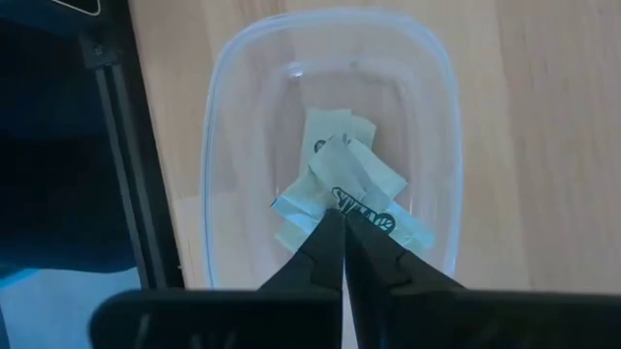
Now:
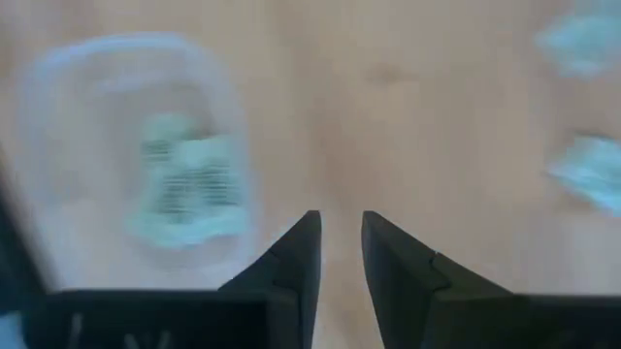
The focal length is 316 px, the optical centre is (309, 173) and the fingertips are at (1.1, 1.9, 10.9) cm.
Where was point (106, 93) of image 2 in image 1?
[285, 76]
